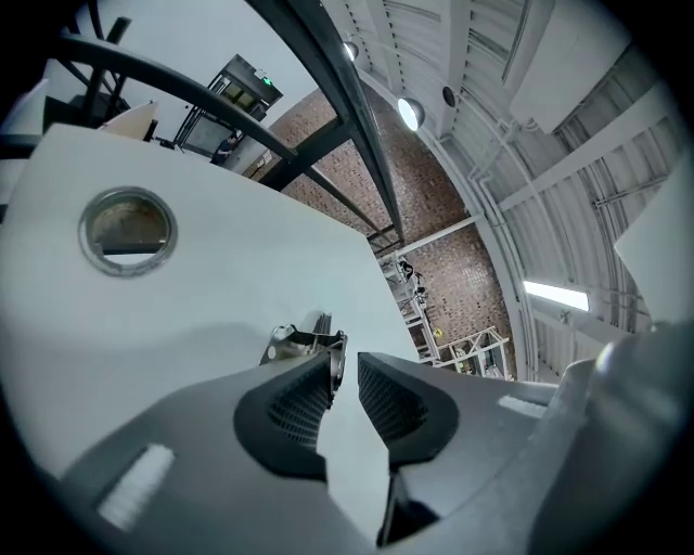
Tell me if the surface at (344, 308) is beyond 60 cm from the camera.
nope
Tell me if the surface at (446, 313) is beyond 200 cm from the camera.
yep
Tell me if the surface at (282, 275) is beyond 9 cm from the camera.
yep
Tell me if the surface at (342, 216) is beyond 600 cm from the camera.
nope
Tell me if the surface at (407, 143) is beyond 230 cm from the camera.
yep
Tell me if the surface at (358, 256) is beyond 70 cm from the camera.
nope
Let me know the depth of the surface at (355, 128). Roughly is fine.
34 cm
